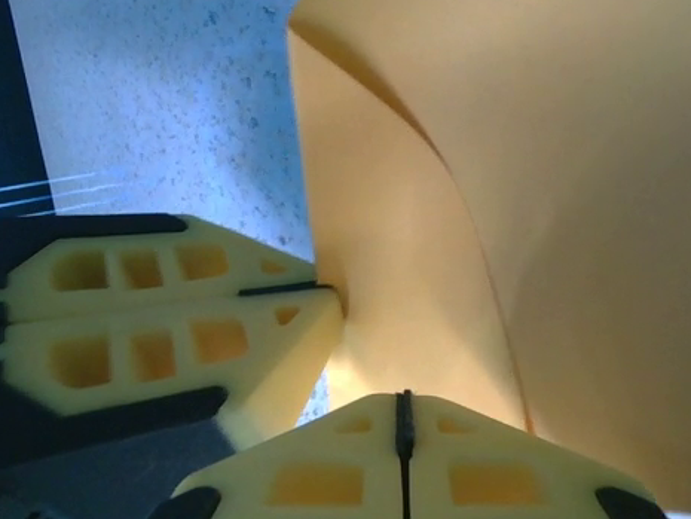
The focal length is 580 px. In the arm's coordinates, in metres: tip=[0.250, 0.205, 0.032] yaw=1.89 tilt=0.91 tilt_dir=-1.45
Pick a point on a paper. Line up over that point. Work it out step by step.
Paper: pixel (581, 66)
Going straight down, the gripper lands at: (500, 375)
Gap right in the image ≈ 0.011 m
Gap up in the image ≈ 0.054 m
Image right, in the arm's axes = (cos(yaw), sin(yaw)) = (cos(1.89), sin(1.89)) = (-0.314, 0.949)
Image up, in the arm's axes = (-sin(yaw), cos(yaw)) = (-0.949, -0.314)
Move = gap right * image right + gap up * image up = 0.011 * (-0.314, 0.949) + 0.054 * (-0.949, -0.314) = (-0.055, -0.007) m
New position = tip + move = (0.250, 0.205) + (-0.055, -0.007) = (0.195, 0.198) m
Length of the move = sqrt((-0.055)^2 + (-0.007)^2) = 0.055 m
Already lined up (within 0.02 m)? 0.055 >= 0.02, so no
